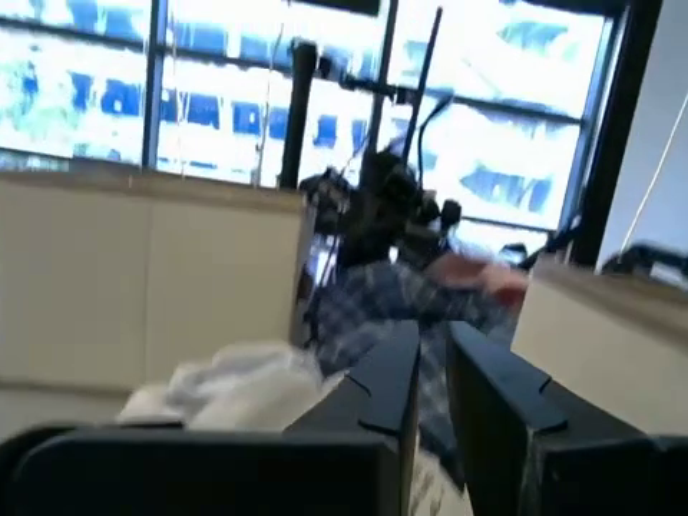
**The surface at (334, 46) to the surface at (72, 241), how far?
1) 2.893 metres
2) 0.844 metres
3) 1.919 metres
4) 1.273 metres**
1)

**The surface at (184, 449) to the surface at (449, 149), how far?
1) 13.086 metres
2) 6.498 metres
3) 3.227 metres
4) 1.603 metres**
3)

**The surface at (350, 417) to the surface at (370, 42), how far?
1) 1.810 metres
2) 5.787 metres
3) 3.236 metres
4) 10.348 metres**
3)

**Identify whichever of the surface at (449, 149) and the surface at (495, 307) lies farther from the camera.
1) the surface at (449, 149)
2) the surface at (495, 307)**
1)

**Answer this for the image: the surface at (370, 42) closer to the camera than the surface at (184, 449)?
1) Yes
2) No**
2)

